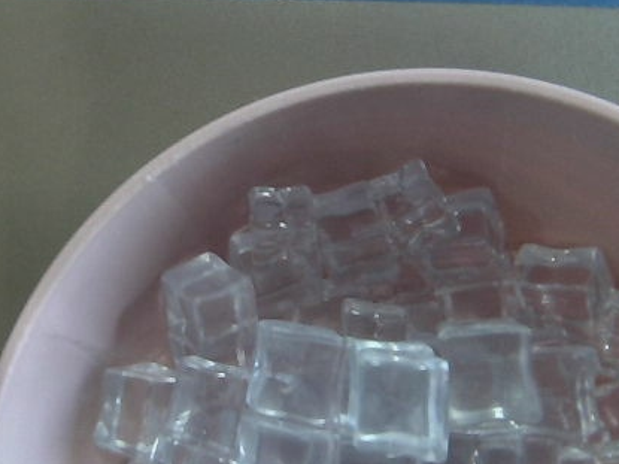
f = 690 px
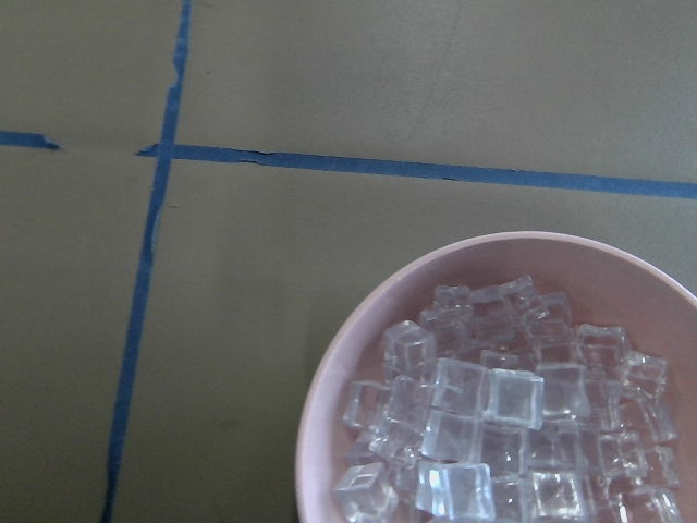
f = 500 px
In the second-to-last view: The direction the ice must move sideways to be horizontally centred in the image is right.
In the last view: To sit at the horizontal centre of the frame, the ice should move left.
